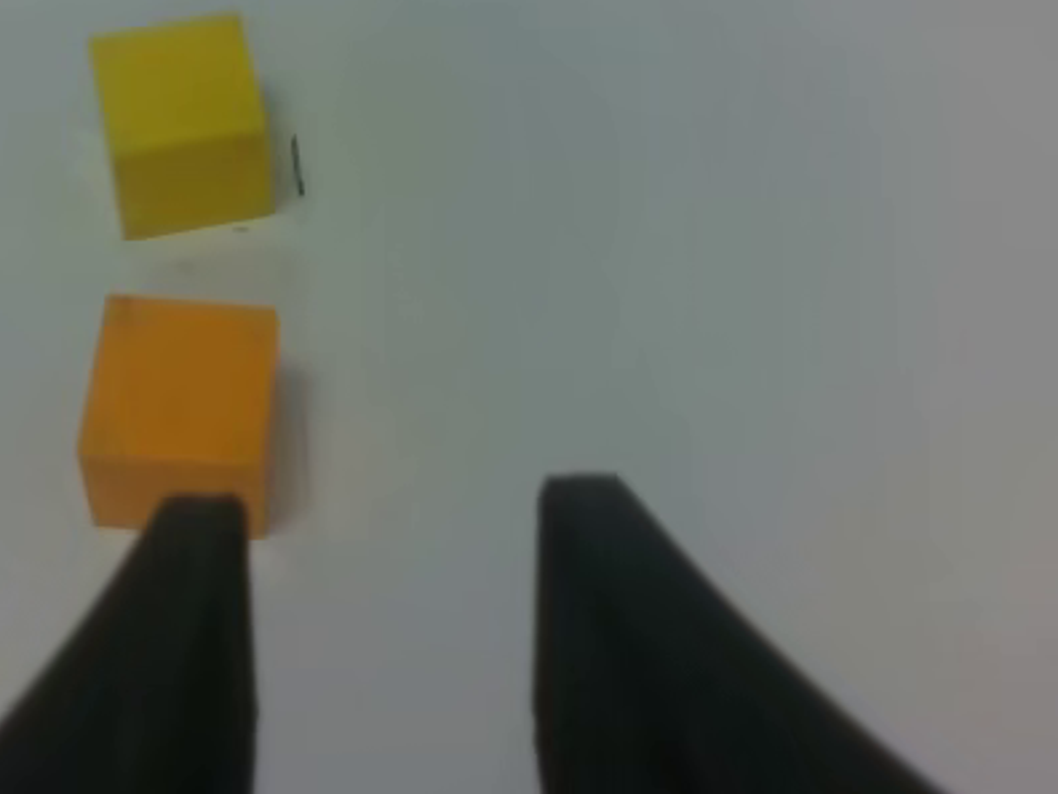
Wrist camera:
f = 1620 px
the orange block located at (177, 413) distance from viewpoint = 36.1 centimetres
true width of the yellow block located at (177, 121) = 4.2 centimetres
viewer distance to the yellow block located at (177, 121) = 40.9 centimetres
